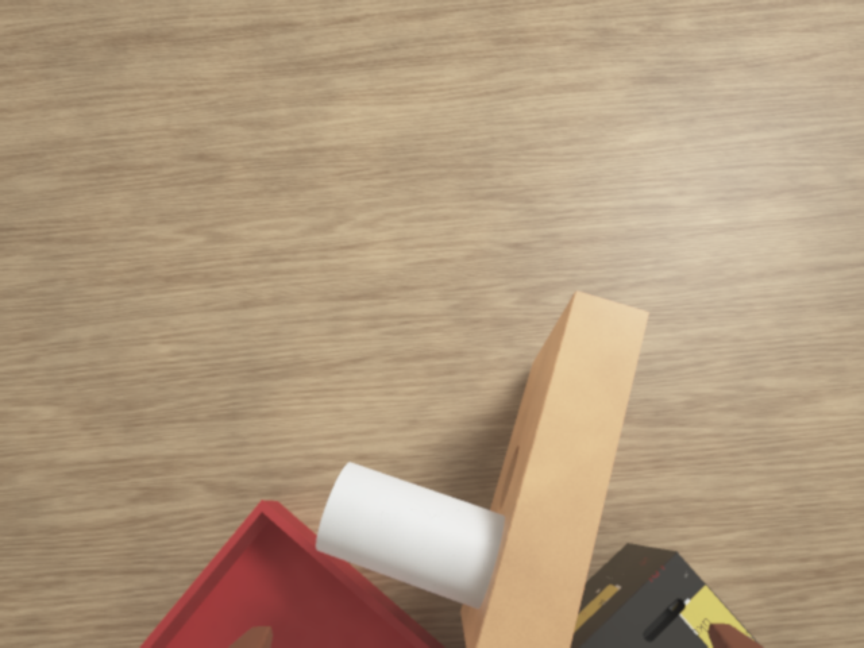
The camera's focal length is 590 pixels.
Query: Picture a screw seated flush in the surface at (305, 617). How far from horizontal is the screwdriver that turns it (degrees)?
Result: 90
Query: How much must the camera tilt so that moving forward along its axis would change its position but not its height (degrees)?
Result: 72
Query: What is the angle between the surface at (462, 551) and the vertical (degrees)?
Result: 88
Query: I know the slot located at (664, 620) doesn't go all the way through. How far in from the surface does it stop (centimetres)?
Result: 0.8
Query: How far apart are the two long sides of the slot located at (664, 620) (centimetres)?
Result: 0.5
